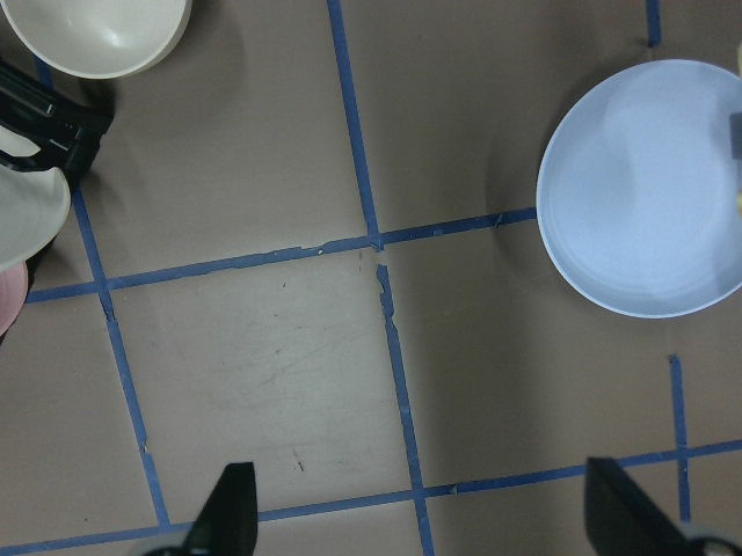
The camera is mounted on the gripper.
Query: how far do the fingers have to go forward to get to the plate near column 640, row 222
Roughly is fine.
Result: Approximately 296 millimetres
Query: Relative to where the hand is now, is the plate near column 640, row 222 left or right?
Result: Right
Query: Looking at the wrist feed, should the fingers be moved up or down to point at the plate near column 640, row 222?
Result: Up
